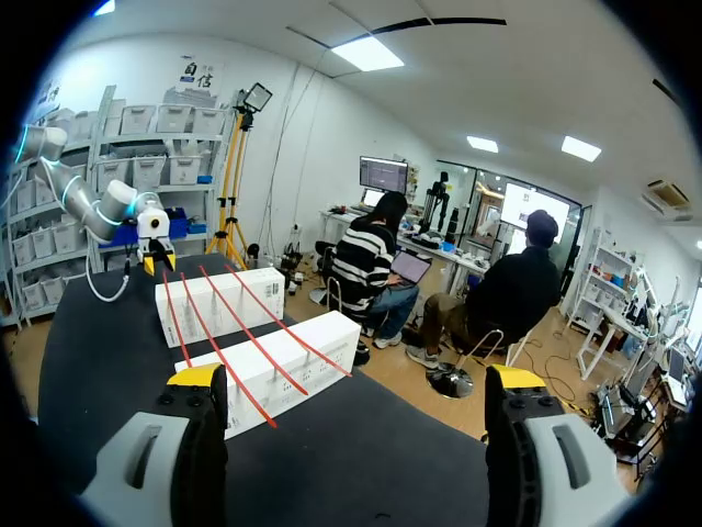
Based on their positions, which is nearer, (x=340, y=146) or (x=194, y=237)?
(x=194, y=237)

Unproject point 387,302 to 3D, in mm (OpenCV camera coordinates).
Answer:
(183, 199, 1359)

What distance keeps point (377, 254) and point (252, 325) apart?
2.629ft

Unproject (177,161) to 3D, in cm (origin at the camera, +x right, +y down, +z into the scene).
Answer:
(-139.8, -83.1, 124.6)

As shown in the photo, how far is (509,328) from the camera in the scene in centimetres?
100.4

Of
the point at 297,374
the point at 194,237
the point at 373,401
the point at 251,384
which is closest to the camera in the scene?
the point at 251,384

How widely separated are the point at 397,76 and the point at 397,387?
3293 millimetres

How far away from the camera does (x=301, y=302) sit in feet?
6.97

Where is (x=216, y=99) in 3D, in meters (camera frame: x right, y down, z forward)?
(-1.196, -1.444, 1.294)

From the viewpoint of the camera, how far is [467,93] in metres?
2.03

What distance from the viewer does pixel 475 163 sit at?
4776 mm

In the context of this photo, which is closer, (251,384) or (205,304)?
(251,384)

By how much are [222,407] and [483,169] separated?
6180mm

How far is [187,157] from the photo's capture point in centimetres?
129.0

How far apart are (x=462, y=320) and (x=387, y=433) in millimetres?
1084

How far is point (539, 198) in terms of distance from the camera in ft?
4.57

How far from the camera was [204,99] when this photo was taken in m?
1.21

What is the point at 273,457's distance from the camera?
212 millimetres

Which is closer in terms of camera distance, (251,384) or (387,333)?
(251,384)

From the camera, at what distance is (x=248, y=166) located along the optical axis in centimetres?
220.7

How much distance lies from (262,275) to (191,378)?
1.378ft

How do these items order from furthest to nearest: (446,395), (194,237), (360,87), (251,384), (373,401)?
(360,87) > (194,237) > (446,395) > (373,401) > (251,384)

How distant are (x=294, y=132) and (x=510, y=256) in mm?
2700
